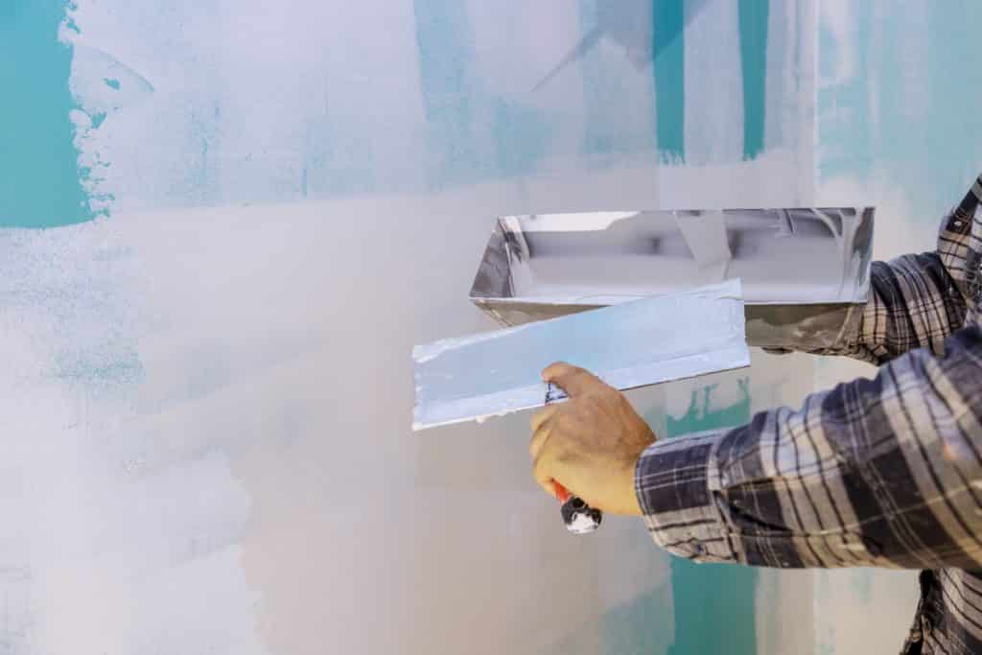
[request] How far is the mud pan from where the picture was taken in centimetres? Leave out the unit.
[reply] 128.6
[request] I'm checking: pixel (236, 351) further than 50 cm from the camera? Write 1 for yes and 0 for no.
[reply] 1
[request] Can you tell how far pixel (773, 255) is from the camera in centimetres? Leave out the unit.
[reply] 129.0
[request] I want to know how far pixel (285, 214) is from the camera. Use centimetres. Leave out the unit.
[reply] 114.3
[request] I'd like to know the distance between the mud pan at (683, 257) and pixel (285, 214). Use centimetres. Leave out the unit.
[reply] 39.5
